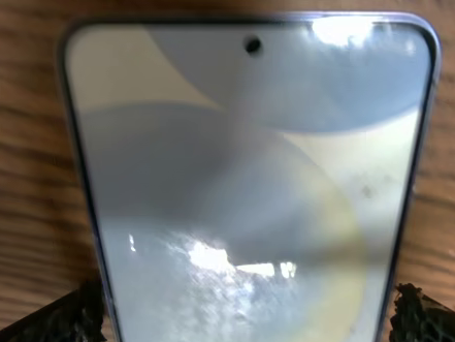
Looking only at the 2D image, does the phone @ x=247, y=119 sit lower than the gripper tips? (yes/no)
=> no
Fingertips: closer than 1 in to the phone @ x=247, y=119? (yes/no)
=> no
